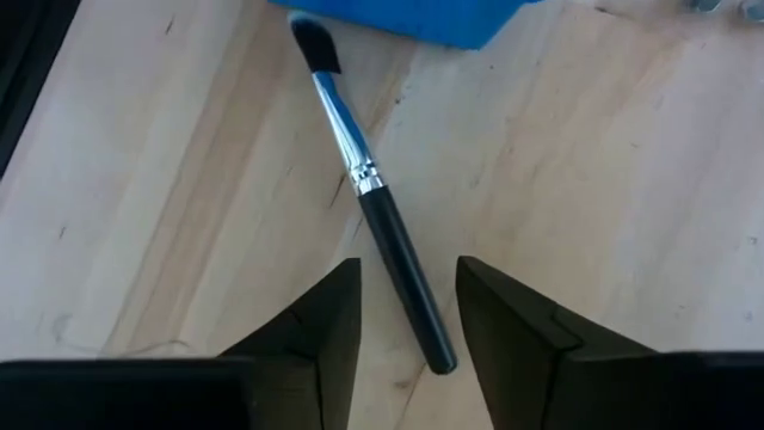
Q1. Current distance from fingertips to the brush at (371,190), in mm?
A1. approx. 41 millimetres

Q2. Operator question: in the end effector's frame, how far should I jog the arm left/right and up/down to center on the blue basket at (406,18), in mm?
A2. left: 1 millimetre, up: 72 millimetres

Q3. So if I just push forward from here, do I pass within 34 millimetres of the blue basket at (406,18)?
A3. nope

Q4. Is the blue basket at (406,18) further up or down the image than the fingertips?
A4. up

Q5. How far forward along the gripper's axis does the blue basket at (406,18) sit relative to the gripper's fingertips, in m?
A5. approx. 0.053 metres

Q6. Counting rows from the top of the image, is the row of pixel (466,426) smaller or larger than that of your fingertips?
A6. larger

